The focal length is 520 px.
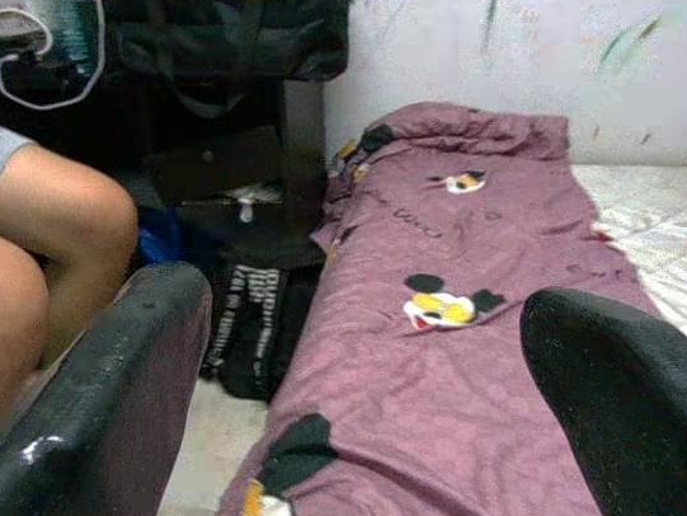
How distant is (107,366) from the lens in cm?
6.3

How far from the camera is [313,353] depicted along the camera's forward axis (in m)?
0.61

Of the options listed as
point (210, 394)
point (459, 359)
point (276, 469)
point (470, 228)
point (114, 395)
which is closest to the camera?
point (114, 395)

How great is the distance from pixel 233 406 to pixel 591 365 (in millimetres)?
1110

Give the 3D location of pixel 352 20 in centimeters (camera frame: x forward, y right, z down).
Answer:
(127.6, 2.1, -58.5)

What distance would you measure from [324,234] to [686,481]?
115.2cm

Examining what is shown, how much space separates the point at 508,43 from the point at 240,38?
2.246 ft

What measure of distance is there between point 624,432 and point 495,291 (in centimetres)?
65.8

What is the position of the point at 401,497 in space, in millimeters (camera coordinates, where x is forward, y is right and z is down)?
(408, 46, 191)

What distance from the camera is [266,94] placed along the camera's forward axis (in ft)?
3.25

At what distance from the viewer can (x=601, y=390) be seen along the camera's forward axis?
0.255 ft

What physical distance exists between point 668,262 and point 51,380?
92.3cm

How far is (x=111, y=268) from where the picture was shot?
2.544ft

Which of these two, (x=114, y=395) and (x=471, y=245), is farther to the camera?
(x=471, y=245)

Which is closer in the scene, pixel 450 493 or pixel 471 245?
pixel 450 493

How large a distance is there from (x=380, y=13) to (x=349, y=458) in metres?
1.13

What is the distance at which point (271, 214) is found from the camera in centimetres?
112.4

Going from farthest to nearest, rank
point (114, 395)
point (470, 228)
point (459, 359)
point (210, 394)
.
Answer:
point (210, 394)
point (470, 228)
point (459, 359)
point (114, 395)

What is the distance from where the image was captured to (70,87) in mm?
1006

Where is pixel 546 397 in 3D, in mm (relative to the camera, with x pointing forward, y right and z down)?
(96, 38, 26)

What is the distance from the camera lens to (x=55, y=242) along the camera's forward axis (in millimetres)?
712

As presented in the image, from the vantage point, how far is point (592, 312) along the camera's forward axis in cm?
8.1

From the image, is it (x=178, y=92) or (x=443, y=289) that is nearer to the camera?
(x=443, y=289)
